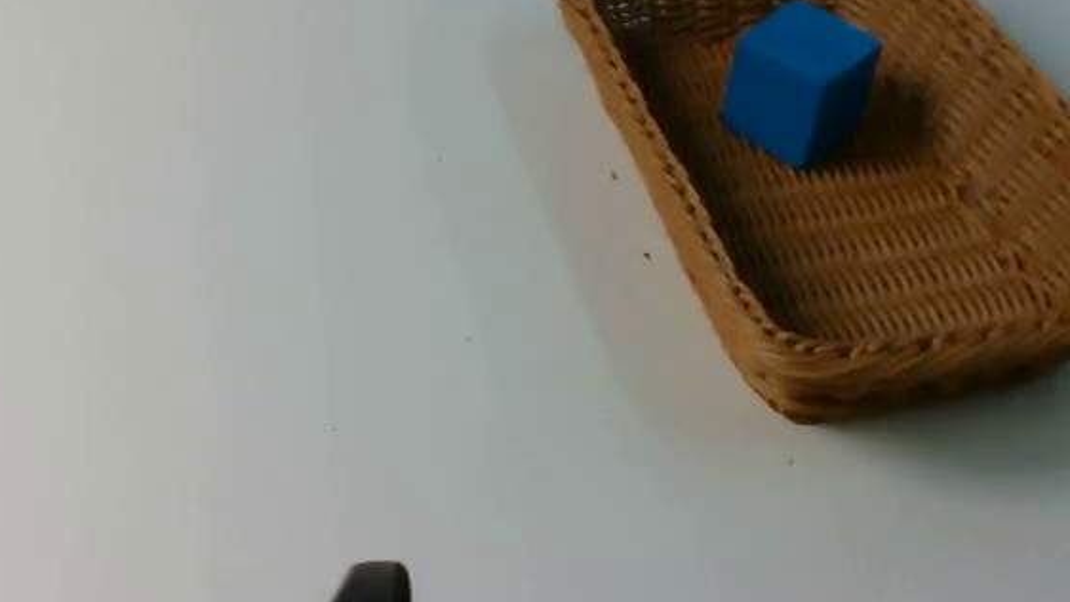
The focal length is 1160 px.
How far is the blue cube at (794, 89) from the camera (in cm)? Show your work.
Actual size ≈ 6.9 cm
Opposite edges: (764, 149), (832, 14)
Apparent size = √((832 - 764)² + (149 - 14)²) = 151 px
Depth = focal length · actual size / apparent size = 1160 · 6.9 / 151 = 53.0 cm
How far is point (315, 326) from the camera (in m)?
0.51
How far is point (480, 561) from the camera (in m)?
0.44
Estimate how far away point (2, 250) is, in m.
0.54
